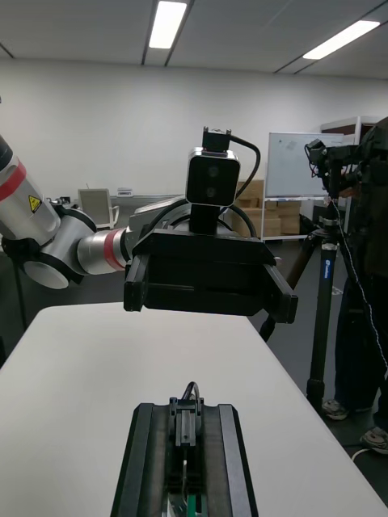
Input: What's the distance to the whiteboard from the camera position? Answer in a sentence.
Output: It's 4.575 metres away.
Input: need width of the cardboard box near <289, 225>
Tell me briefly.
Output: Around 0.320 metres across.
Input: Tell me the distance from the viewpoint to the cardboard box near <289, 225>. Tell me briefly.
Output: About 5.167 metres.
